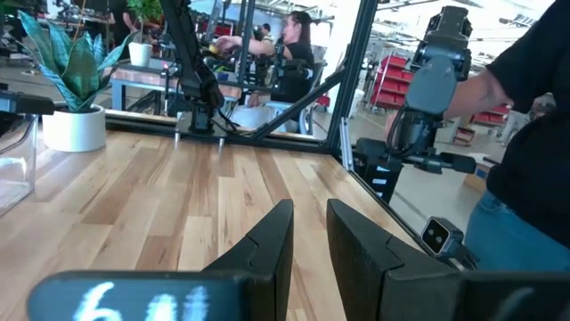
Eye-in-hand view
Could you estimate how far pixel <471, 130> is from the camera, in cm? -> 444.5
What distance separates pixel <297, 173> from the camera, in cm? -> 65.2
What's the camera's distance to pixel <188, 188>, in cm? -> 49.3
